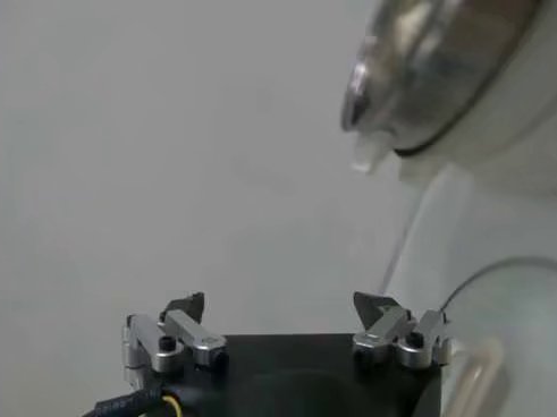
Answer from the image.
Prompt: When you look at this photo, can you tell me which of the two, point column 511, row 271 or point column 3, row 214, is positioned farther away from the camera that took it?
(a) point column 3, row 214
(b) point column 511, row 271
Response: a

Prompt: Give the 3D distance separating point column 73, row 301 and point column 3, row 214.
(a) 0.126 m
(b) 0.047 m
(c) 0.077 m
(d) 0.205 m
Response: d

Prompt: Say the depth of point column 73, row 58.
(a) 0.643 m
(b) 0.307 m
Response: a

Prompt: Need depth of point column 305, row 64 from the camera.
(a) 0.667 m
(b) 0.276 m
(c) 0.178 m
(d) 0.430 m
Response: a

